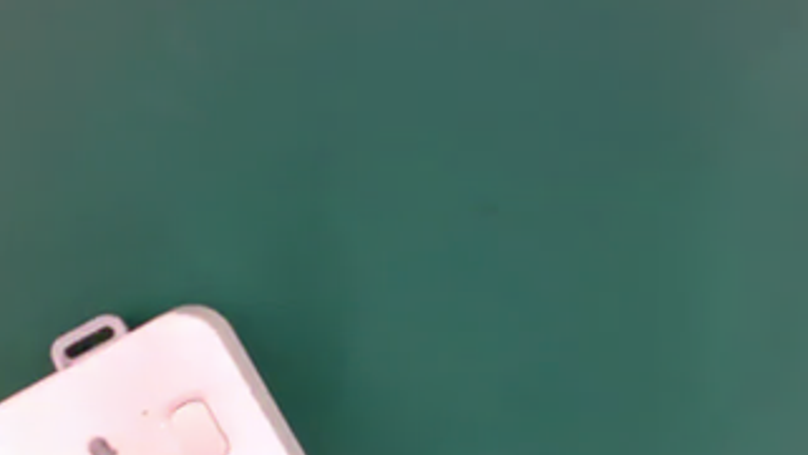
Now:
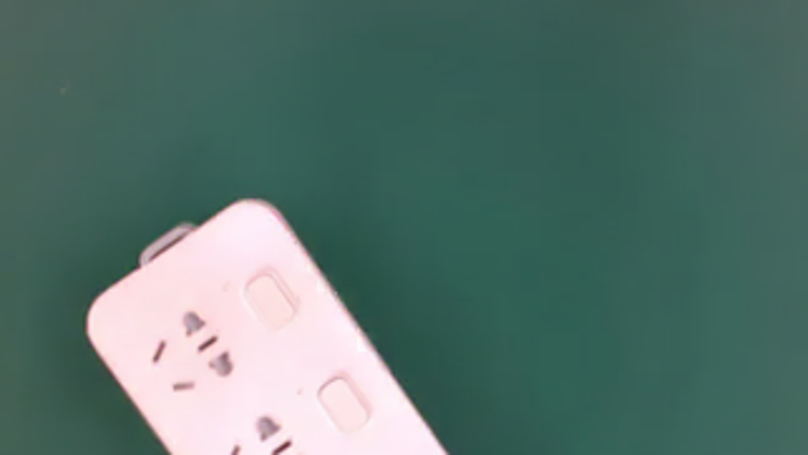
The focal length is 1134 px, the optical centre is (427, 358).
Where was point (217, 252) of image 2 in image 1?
[142, 368]
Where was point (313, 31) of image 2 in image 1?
[293, 88]
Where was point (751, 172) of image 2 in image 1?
[805, 319]
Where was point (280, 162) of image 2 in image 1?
[236, 246]
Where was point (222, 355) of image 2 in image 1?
out of view
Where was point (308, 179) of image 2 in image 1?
[268, 271]
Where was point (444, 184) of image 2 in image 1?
[432, 294]
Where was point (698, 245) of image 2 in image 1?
[728, 399]
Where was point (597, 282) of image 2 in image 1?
[601, 431]
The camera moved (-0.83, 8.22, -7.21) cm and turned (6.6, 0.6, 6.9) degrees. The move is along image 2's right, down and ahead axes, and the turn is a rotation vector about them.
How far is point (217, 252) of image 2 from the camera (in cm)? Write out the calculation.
Match in image 1: (142, 368)
Lens distortion: small
Without the rotation = (142, 368) rotated by (-6.6, -0.6, -6.9) degrees = (138, 535)
Parallax in y = 535 - 252 = 283 px
Pixels from centre = 535 - 358 = 177 px
Depth = (focal length * move down - pixels from centre * move ahead) / parallax = (1134 * 8.22 - 177 * (-7.21)) / 283 = (9321.48 - (-1276.17)) / 283 = 10597.65 / 283 = 37.4 cm
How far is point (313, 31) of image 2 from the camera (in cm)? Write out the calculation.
Match in image 1: (293, 88)
Lens distortion: small
Without the rotation = (293, 88) rotated by (-6.6, -0.6, -6.9) degrees = (261, 241)
Parallax in y = 241 - 31 = 210 px
Pixels from centre = 241 - 358 = -117 px
Depth = (focal length * move down - pixels from centre * move ahead) / parallax = (1134 * 8.22 - (-117) * (-7.21)) / 210 = (9321.48 - 843.57) / 210 = 8477.91 / 210 = 40.4 cm
